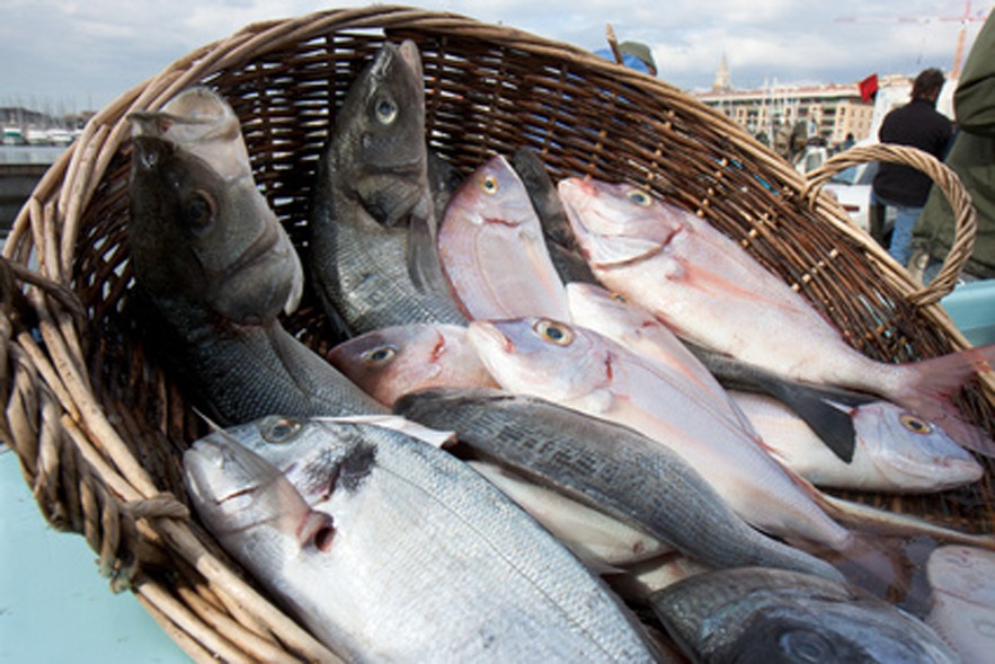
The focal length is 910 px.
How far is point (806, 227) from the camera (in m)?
1.985
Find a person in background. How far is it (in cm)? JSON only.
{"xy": [908, 177], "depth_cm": 434.6}
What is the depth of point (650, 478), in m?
1.230
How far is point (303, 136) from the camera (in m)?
1.869
